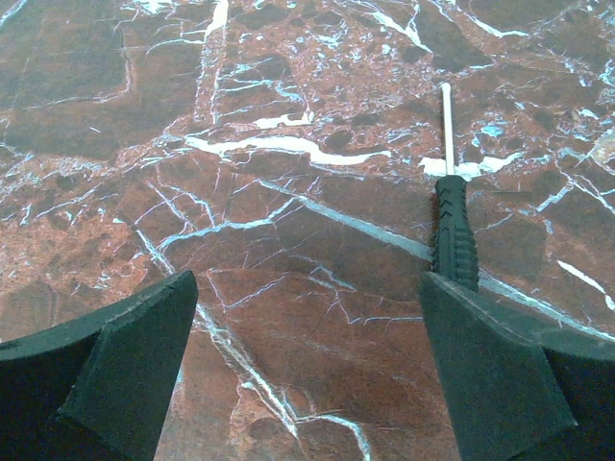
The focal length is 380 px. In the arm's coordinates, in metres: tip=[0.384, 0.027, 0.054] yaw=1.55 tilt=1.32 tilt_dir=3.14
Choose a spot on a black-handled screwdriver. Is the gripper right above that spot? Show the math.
Black-handled screwdriver: pixel (455, 258)
Going straight down, the gripper lands at: (305, 307)
Offset right in the picture ≈ 0.072 m
Offset up in the picture ≈ 0.016 m
Picture right, in the arm's axes = (cos(yaw), sin(yaw)) = (cos(1.55), sin(1.55)) = (0.021, 1.000)
Picture up, in the arm's axes = (-sin(yaw), cos(yaw)) = (-1.000, 0.021)
Move = offset right * picture right + offset up * picture up = 0.072 * (0.021, 1.000) + 0.016 * (-1.000, 0.021) = (-0.014, 0.072) m
Goal = tip + move = (0.384, 0.027) + (-0.014, 0.072) = (0.370, 0.099) m
Distance to move = sqrt((-0.014)^2 + 0.072^2) = 0.073 m
Lined up (within 0.02 m)? 0.073 >= 0.02, so no
